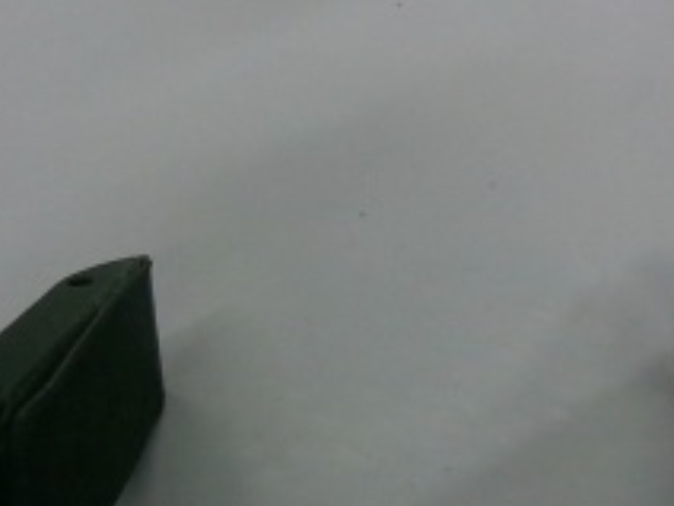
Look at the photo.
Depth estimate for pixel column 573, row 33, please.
about 143 mm
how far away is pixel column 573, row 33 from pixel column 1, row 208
about 118 mm
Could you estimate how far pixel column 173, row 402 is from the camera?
about 107 mm
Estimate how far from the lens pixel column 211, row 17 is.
about 148 mm
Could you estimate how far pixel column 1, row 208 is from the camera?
about 126 mm
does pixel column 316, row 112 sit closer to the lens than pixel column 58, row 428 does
no
